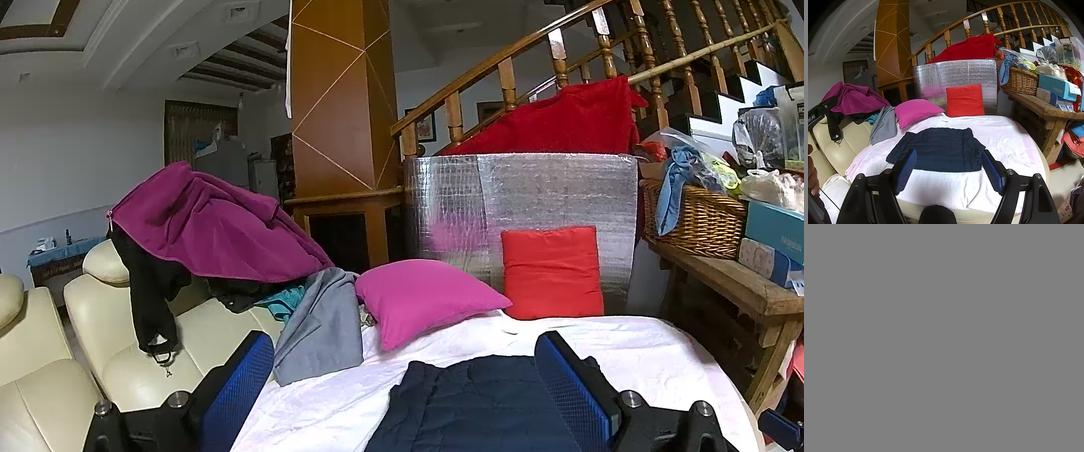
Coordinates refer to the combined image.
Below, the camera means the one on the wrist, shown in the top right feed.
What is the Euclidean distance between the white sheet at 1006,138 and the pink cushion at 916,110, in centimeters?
70.6 centimeters.
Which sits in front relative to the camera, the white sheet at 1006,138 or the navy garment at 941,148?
The navy garment.
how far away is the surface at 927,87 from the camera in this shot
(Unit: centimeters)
125.2 centimeters.
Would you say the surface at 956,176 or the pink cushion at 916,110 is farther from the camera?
The pink cushion at 916,110.
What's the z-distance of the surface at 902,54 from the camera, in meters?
1.018 meters.
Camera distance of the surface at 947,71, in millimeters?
1131 millimeters.
